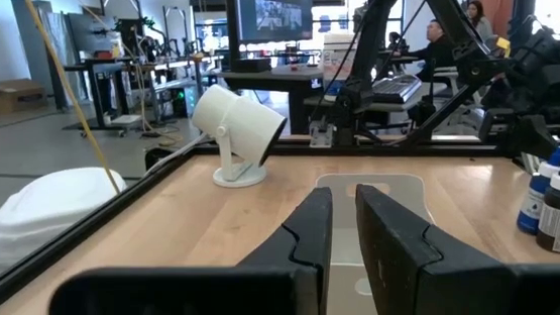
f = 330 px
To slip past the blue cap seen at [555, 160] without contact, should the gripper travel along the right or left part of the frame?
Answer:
left
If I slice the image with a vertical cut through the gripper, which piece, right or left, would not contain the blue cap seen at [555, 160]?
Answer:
left
